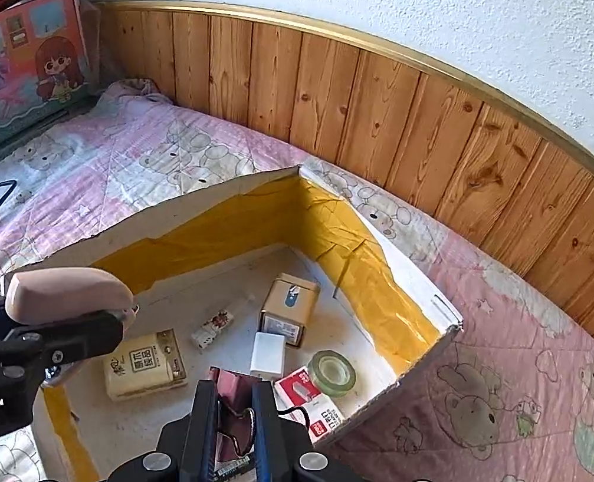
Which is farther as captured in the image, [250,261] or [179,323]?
[250,261]

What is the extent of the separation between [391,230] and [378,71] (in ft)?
0.747

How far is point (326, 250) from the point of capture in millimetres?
381

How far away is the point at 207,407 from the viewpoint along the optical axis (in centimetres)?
9.4

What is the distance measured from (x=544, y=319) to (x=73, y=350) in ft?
1.879

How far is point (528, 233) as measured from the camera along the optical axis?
465 millimetres

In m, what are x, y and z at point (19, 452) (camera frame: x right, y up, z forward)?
(-0.245, -0.185, 0.213)

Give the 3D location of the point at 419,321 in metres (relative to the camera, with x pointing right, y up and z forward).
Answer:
(0.109, -0.066, 0.299)

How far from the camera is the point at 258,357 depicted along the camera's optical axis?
1.036 ft

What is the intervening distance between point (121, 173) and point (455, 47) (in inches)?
20.29

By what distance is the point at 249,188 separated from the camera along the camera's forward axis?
355mm

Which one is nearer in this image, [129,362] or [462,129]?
[129,362]

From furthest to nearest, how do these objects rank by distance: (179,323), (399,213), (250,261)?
(399,213) > (250,261) > (179,323)

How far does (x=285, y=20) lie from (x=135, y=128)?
32.9cm

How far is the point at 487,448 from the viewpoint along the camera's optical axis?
30.2cm

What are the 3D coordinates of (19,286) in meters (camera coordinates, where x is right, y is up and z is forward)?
(-0.108, -0.014, 0.111)

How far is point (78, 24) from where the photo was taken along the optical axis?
592 mm

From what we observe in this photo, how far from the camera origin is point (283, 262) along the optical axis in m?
0.423

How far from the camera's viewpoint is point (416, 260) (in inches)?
18.59

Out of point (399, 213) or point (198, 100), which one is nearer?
point (399, 213)

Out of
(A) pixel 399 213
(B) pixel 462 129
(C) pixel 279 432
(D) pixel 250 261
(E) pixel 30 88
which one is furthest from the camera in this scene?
(E) pixel 30 88

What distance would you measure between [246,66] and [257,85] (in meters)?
0.037

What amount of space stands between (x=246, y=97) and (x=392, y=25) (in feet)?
0.959
